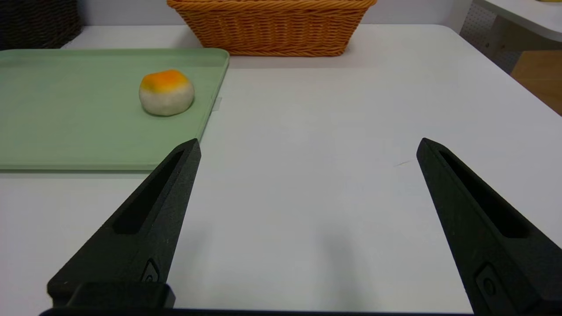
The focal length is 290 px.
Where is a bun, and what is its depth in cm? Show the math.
Position in the image: (166, 92)
Edges: (139, 99), (194, 87)
Size in pixels = sqrt((194 - 139)^2 + (99 - 87)^2) = 56 px
Real size: about 6.1 cm
Depth = focal length * real size / size in pixels = 290 * 6.1 / 56 = 31.6 cm
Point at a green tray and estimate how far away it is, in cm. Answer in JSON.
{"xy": [66, 110], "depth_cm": 34.2}
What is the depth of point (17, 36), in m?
0.444
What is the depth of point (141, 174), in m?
0.265
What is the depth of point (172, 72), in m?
0.334
